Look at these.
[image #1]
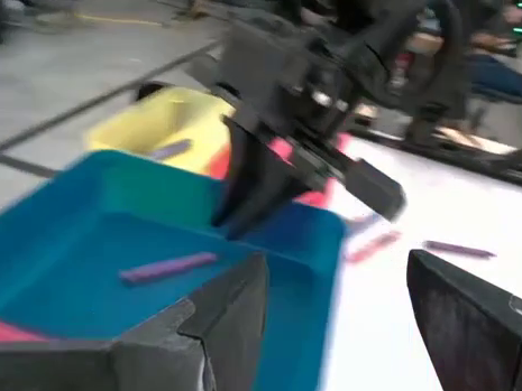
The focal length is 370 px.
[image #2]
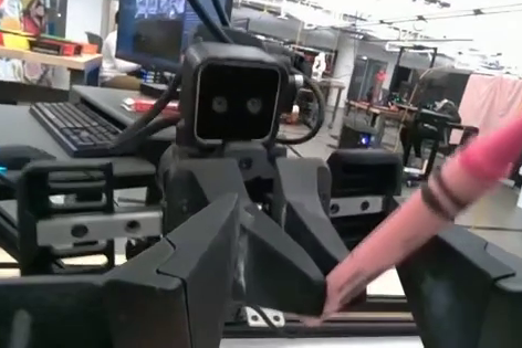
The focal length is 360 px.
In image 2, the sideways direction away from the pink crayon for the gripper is left.
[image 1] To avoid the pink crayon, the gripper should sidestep right.
